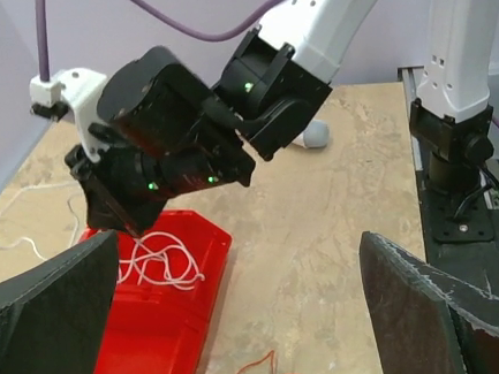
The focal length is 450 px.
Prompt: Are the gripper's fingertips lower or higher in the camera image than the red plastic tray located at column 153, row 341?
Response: higher

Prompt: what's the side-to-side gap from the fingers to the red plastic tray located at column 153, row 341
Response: 11.9 centimeters to the left

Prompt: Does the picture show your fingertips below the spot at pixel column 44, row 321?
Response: no

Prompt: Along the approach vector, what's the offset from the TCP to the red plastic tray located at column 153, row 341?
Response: 12.2 centimeters

